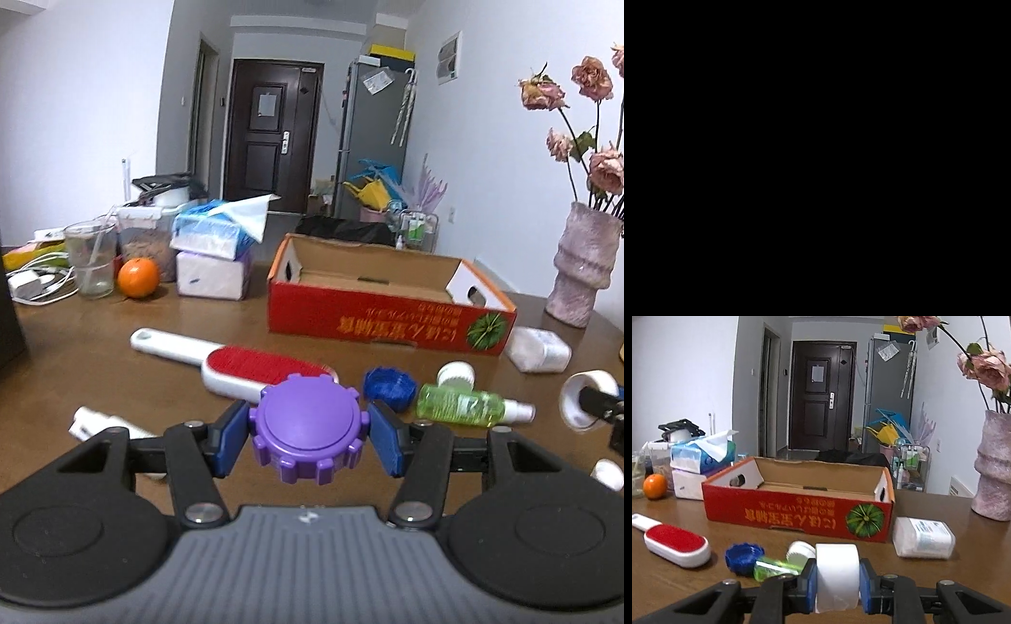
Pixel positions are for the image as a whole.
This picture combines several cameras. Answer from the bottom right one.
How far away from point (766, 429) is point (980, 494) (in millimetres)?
3753

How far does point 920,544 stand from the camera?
1.088 ft

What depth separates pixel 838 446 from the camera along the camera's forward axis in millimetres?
4846

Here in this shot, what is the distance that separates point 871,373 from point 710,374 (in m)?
1.828

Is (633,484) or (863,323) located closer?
(633,484)

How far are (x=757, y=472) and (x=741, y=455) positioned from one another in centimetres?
232.0

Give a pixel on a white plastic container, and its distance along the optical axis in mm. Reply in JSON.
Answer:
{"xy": [923, 538], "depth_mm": 332}

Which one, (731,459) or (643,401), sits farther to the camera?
(643,401)

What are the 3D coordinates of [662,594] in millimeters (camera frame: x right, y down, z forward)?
(-195, 141, 245)

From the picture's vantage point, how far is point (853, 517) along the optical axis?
387 millimetres

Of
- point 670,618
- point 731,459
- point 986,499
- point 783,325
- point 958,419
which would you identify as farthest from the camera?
point 783,325

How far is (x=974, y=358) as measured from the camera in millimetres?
351

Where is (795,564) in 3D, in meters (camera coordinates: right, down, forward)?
(-0.032, 0.108, 0.286)

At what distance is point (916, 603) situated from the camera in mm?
70

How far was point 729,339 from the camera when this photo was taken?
8.237ft

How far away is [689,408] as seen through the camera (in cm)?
274.0

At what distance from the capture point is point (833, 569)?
129mm

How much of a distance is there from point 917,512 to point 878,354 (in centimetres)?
273.5
